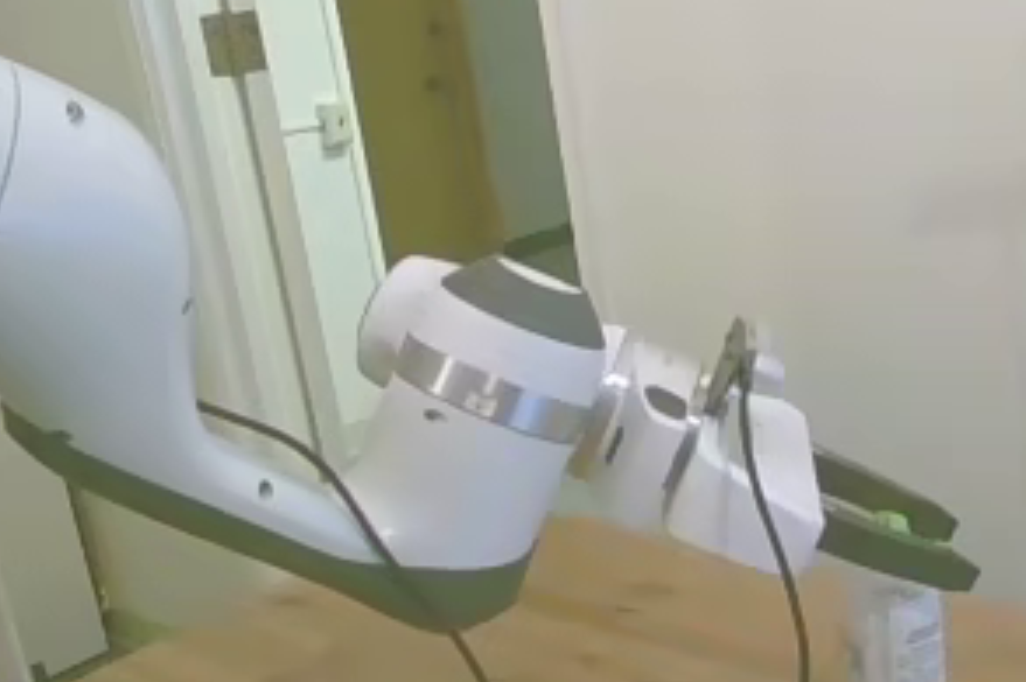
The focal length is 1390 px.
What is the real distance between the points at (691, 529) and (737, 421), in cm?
11.9
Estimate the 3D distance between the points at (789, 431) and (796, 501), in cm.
11.5
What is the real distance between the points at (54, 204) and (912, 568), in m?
0.46
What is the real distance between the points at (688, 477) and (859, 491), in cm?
16.0
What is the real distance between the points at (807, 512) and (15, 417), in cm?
35.8
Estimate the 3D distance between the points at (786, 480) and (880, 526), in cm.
6.0
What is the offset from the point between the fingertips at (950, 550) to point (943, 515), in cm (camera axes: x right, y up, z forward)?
0.1, 1.6, 2.6
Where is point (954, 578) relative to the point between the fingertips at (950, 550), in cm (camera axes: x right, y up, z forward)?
-0.5, -1.0, -3.5
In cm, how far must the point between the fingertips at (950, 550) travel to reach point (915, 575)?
4.8
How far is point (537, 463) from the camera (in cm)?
65.2
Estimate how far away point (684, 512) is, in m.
0.69
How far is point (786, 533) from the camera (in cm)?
67.8
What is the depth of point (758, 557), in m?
0.68
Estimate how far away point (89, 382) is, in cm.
51.7
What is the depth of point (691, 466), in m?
0.69
